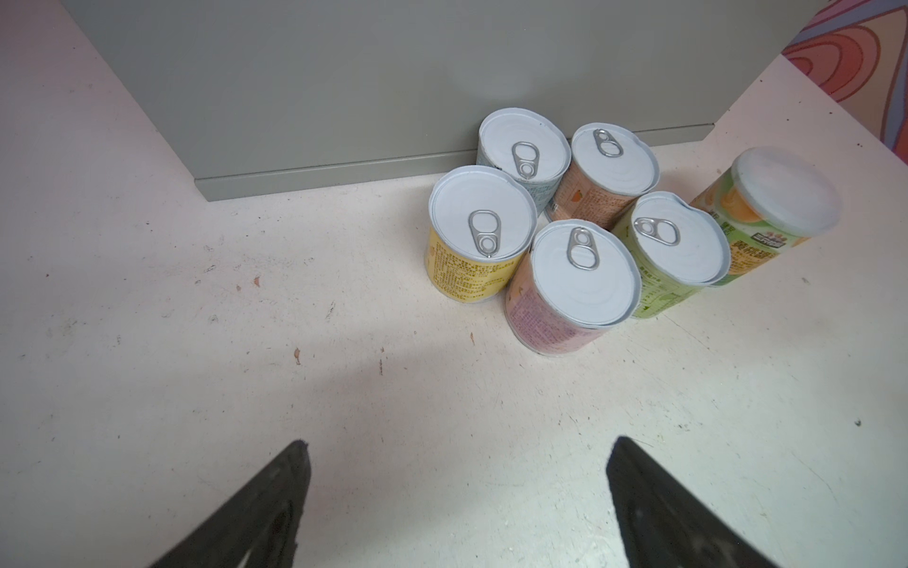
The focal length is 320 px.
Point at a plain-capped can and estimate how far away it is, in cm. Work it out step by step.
Position in the image: (525, 146)
Endpoints: (485, 118), (560, 181)
Span in the image = √((560 - 485)² + (181 - 118)²) = 98 px
Physical span ≈ 7.7 cm
Depth = focal length × physical span / span in the image = 320 × 7.7 / 98 = 25.1 cm
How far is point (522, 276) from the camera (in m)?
0.213
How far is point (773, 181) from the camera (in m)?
0.232
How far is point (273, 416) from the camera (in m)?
0.199
